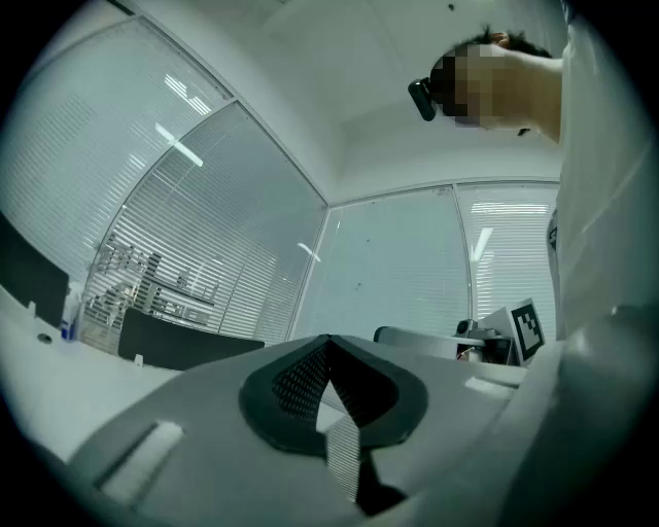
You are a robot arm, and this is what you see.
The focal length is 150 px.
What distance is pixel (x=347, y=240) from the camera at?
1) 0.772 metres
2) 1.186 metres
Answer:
2
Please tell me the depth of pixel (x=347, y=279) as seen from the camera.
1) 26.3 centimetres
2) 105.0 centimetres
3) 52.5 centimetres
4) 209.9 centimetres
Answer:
2
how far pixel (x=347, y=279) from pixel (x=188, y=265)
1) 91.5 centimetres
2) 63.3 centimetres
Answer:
1
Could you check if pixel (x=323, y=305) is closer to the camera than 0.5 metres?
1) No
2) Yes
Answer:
1
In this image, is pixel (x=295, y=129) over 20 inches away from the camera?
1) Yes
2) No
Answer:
1
